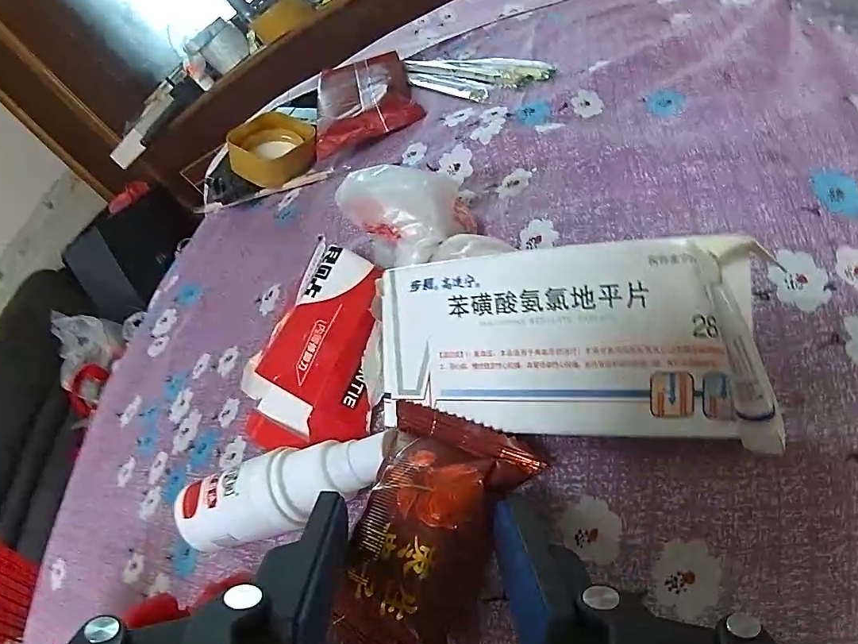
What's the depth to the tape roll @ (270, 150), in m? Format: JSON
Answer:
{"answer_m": 0.365}
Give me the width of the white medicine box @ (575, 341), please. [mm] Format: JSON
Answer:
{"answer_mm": 50}
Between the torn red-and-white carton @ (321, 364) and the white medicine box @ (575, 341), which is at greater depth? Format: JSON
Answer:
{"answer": "torn red-and-white carton"}
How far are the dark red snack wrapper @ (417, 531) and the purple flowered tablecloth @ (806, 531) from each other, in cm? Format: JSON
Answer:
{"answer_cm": 9.8}
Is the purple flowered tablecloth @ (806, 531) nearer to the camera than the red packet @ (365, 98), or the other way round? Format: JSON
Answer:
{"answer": "purple flowered tablecloth"}
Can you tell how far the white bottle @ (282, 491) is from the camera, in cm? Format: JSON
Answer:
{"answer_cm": 15.5}
